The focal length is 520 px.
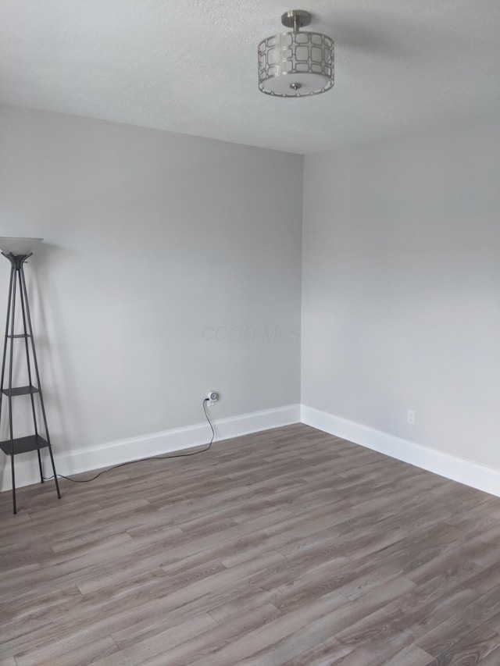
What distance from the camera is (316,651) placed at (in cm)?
204

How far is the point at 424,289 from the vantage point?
12.3ft

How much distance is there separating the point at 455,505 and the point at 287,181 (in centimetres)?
297

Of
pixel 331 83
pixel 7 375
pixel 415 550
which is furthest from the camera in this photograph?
pixel 7 375

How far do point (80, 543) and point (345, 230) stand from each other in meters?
3.09

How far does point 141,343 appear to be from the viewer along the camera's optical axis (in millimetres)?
3945

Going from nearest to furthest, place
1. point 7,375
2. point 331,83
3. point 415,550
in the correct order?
point 331,83
point 415,550
point 7,375

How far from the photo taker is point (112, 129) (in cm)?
364

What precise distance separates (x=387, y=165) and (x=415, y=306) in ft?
3.64

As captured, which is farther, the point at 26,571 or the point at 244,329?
the point at 244,329

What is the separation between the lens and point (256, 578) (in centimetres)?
251

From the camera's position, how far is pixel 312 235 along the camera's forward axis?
185 inches

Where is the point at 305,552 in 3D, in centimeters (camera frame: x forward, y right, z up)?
(274, 30, -116)

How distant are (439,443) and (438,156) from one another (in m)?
2.03

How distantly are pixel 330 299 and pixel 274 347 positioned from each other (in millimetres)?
660

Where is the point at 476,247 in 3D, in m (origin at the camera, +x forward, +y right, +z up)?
(3.40, 1.49, 0.56)

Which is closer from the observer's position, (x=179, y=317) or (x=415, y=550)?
(x=415, y=550)

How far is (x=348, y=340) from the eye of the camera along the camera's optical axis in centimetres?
442

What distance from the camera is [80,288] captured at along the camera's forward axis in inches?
143

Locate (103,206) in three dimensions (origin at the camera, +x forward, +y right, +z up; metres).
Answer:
(3.67, -1.04, 0.90)

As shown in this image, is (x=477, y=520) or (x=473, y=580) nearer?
(x=473, y=580)

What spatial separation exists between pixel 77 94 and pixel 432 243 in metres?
2.51

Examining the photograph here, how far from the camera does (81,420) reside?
3.74 metres
